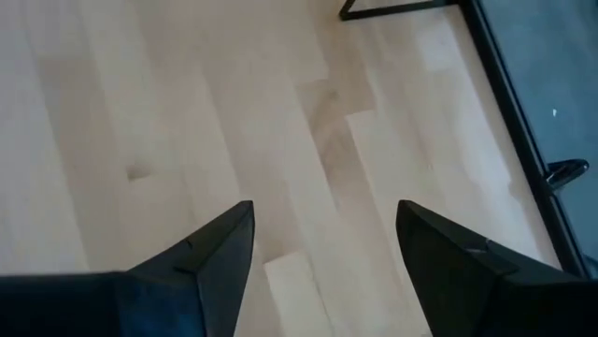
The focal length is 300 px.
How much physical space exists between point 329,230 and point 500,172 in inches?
10.39

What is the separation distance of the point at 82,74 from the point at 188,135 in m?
0.109

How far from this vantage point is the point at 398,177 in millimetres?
364

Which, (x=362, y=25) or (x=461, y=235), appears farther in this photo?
(x=362, y=25)

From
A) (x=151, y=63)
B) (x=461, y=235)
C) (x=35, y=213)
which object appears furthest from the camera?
(x=151, y=63)

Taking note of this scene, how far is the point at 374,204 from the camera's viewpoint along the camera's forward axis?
1.143 ft

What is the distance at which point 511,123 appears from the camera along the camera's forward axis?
425 millimetres

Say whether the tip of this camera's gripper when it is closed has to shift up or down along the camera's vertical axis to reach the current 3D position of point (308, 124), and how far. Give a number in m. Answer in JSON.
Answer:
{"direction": "up", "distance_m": 0.065}

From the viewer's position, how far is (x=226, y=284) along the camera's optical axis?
7.6 cm

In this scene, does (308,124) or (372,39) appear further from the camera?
(372,39)

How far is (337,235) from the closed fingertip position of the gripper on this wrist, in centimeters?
22.9

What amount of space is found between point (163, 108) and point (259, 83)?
102 millimetres

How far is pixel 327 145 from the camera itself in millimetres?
343

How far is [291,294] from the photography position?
0.999 ft

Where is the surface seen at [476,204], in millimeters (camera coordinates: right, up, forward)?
(232, -49, 392)

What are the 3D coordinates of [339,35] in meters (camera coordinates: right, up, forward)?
(0.051, 0.161, 0.372)

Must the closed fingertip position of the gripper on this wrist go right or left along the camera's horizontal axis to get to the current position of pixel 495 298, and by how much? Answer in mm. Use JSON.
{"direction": "right", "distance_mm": 31}

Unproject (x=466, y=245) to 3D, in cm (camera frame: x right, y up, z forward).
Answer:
(4.1, -1.9, 7.3)

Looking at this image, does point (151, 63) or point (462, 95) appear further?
point (462, 95)

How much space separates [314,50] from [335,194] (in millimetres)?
171

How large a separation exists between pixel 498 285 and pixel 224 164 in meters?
0.271

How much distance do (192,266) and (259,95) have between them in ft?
0.934

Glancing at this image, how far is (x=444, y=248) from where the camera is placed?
8.0 centimetres

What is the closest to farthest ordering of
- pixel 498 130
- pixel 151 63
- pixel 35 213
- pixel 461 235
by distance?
pixel 461 235 < pixel 35 213 < pixel 151 63 < pixel 498 130

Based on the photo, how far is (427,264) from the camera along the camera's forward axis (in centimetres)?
8.8

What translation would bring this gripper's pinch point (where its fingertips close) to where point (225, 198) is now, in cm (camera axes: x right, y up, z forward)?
(-8.2, -1.3, 19.2)

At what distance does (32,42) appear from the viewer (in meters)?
0.274
